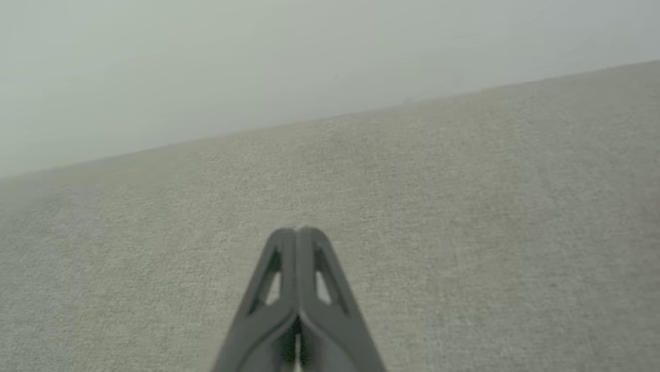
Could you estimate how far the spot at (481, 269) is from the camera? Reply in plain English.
The z-distance from the camera to the spot at (481, 269) is 10.7 inches.

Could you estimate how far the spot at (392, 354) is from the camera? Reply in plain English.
The z-distance from the camera to the spot at (392, 354) is 9.3 inches.

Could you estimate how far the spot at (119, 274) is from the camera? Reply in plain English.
The z-distance from the camera to the spot at (119, 274) is 13.0 inches.

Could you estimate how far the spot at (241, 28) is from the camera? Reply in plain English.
The z-distance from the camera to the spot at (241, 28) is 25.1 inches.

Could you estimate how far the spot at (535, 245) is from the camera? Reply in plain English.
The z-distance from the camera to the spot at (535, 245) is 11.0 inches.

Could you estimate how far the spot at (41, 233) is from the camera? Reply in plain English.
The z-distance from the camera to the spot at (41, 233) is 15.9 inches.

